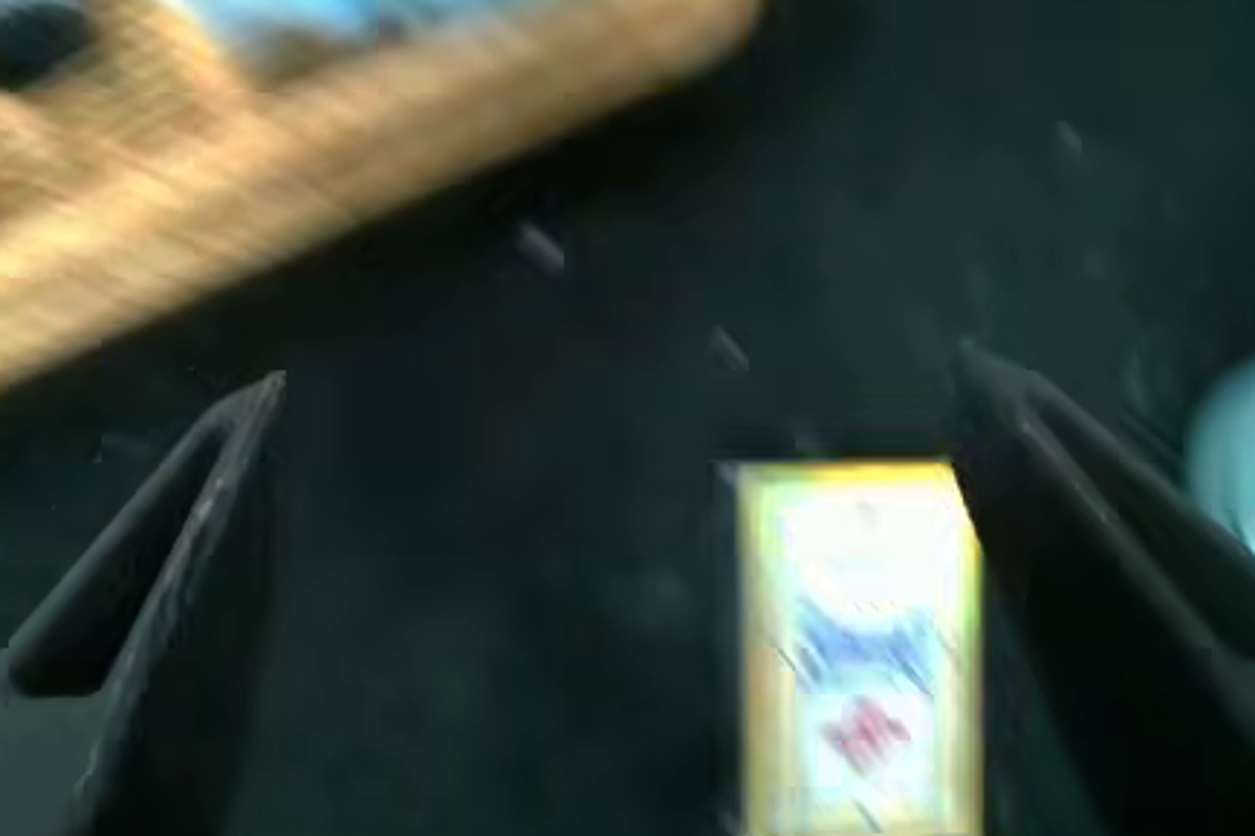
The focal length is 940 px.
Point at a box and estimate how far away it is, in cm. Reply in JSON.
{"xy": [860, 663], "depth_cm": 23.8}
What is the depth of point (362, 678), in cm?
23.7
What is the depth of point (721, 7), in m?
0.231
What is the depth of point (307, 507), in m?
0.238
